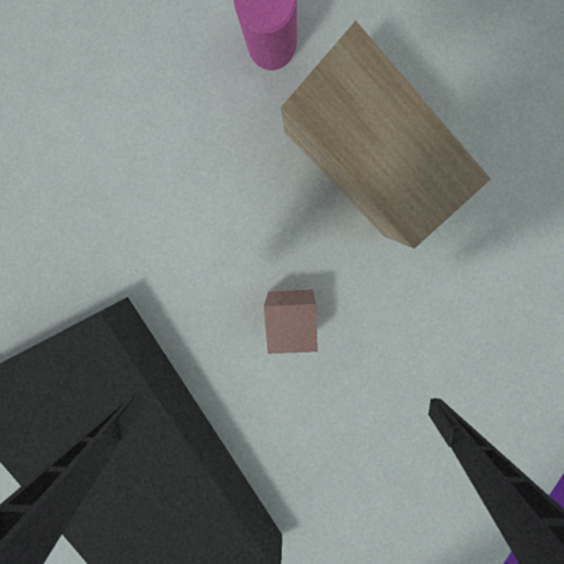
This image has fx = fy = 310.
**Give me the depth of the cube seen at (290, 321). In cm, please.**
roughly 18.3 centimeters

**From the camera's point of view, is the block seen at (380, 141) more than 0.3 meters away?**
nope

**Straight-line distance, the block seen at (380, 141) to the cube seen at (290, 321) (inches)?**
roughly 4.1 inches

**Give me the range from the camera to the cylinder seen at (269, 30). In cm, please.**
roughly 13.6 centimeters

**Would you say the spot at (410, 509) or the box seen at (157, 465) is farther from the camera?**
the spot at (410, 509)

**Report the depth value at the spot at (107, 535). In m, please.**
roughly 0.228 meters

